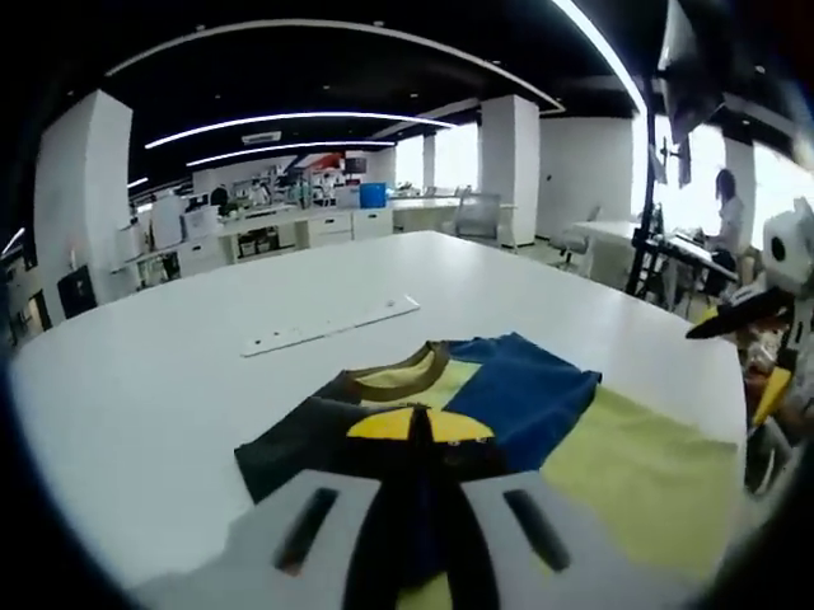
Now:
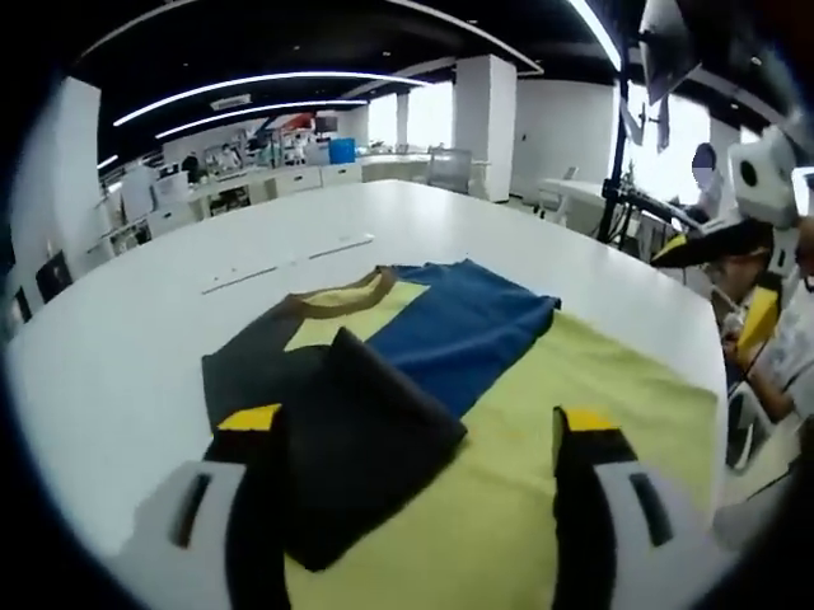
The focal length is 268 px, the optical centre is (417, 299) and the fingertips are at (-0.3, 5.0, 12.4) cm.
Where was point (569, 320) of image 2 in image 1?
[608, 394]
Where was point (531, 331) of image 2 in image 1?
[575, 408]
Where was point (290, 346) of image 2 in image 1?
[352, 431]
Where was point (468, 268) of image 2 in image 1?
[515, 343]
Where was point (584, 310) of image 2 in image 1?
[621, 379]
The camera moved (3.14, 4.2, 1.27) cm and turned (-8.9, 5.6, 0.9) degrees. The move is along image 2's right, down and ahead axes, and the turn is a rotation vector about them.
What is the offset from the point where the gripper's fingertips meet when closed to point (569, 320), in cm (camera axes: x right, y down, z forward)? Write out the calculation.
In image 1: (608, 394)
Lens distortion: too large to triangulate
Estimated depth ≈ 24.2 cm
Right of the camera ≈ 15.5 cm
Down from the camera ≈ 2.2 cm
Offset = (right, down, depth) - fingertips = (15.5, 2.2, 24.2) - (-0.3, 5.0, 12.4) = (15.8, -2.8, 11.8) cm
Between the fingers? no
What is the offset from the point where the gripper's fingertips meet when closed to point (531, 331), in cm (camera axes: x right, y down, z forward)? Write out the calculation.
In image 1: (575, 408)
Lens distortion: too large to triangulate
Estimated depth ≈ 23.4 cm
Right of the camera ≈ 10.6 cm
Down from the camera ≈ 3.0 cm
Offset = (right, down, depth) - fingertips = (10.6, 3.0, 23.4) - (-0.3, 5.0, 12.4) = (10.9, -2.0, 11.0) cm
Between the fingers? no
